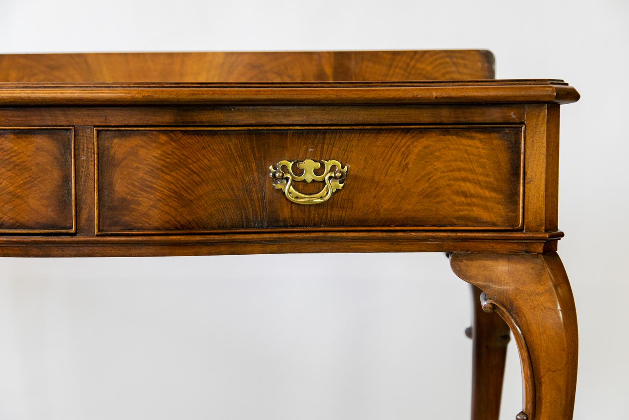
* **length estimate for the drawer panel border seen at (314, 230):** 20.4 inches.
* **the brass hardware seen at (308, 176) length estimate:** 3.5 inches.
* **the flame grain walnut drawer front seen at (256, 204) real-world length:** 20.0 inches.
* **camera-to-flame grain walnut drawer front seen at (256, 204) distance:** 43.4 inches.
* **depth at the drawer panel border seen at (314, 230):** 43.6 inches.
